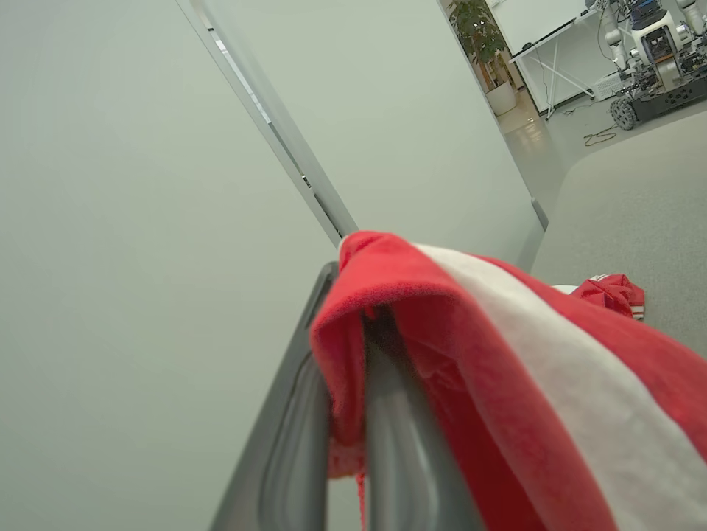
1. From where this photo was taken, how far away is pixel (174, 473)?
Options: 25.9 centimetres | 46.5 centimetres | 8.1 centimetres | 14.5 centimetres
46.5 centimetres
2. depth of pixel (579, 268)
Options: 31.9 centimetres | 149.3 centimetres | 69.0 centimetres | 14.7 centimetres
69.0 centimetres
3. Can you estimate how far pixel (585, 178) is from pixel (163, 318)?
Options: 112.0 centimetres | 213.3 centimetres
112.0 centimetres
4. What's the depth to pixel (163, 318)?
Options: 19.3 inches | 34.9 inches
19.3 inches
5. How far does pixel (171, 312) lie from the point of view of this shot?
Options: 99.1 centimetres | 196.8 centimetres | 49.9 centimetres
49.9 centimetres
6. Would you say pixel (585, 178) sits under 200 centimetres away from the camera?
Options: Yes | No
Yes
